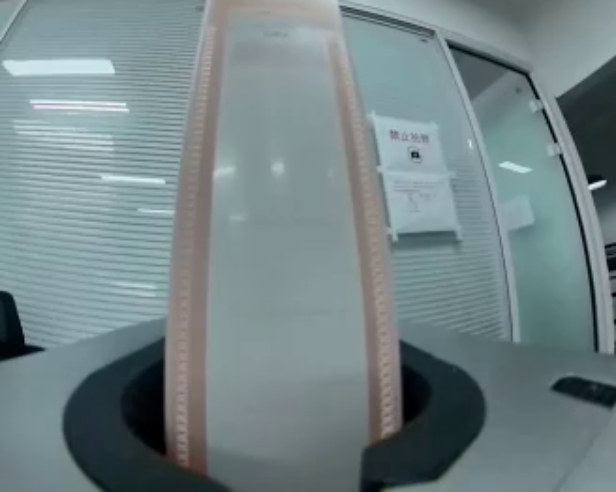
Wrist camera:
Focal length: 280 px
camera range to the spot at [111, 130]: 0.70 m
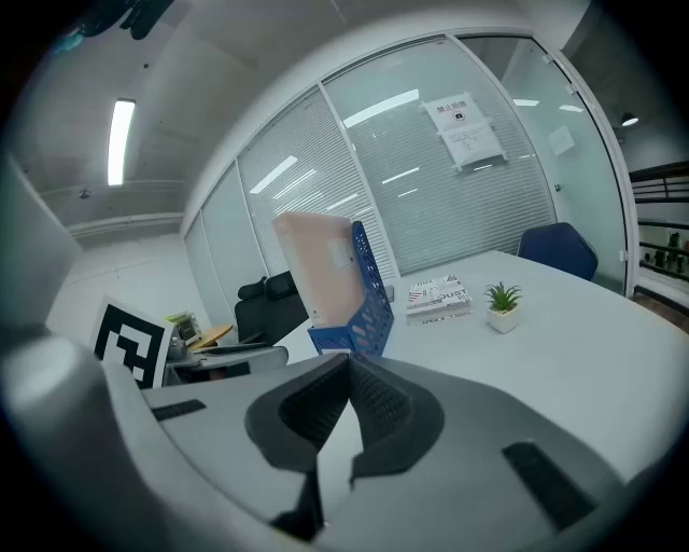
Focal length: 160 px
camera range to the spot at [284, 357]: 0.17 m
